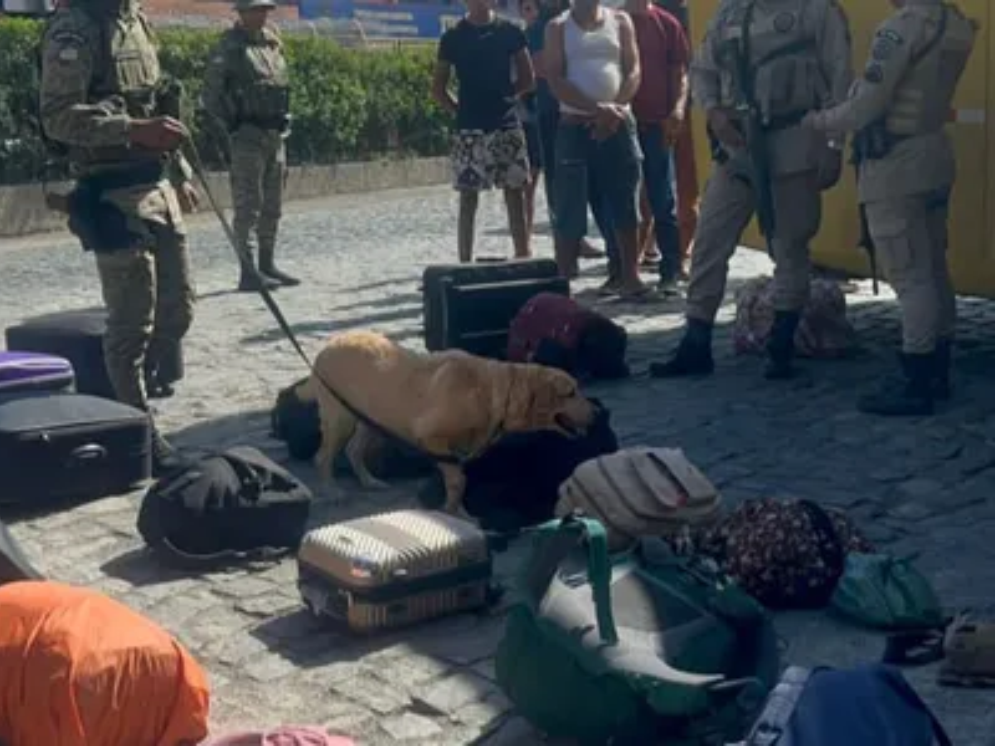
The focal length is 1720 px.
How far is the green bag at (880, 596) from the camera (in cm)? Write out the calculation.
Endpoints: (834, 588), (945, 617)
Physical size ≈ 30.7 cm
Size in pixels = √((945 − 834)² + (617 − 588)²) = 115 px
Distance from the camera = focal length × physical size / size in pixels = 1720 × 30.7 / 115 = 459.2 cm
